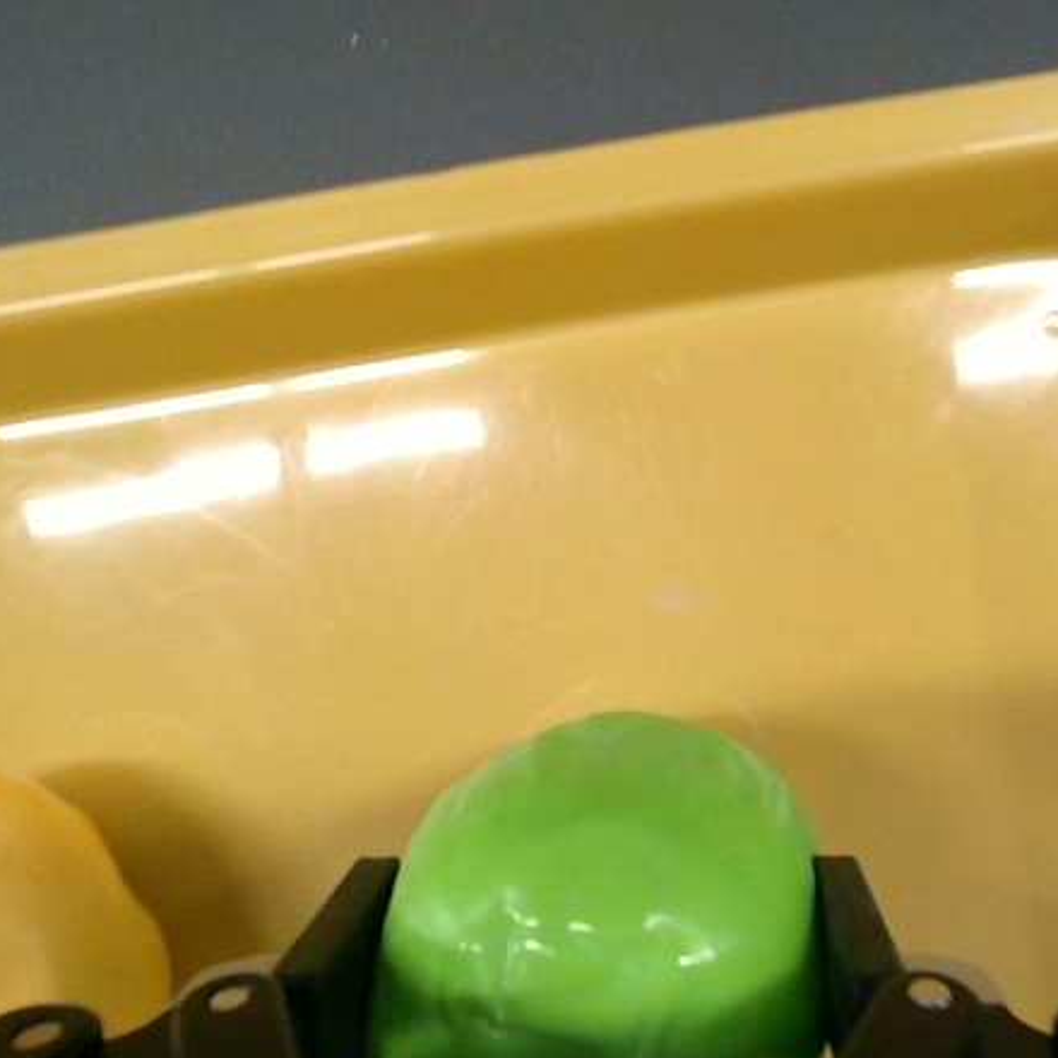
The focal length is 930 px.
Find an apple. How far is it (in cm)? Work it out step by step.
Position in the image: (592, 929)
Opposite edges: (383, 932), (816, 932)
Span in the image = 816 − 383 = 433 px
Actual span ≈ 6.1 cm
Distance from the camera = focal length × actual span / span in the image = 930 × 6.1 / 433 = 13.1 cm
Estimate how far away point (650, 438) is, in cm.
19.2
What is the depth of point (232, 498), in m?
0.19
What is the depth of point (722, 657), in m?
0.19
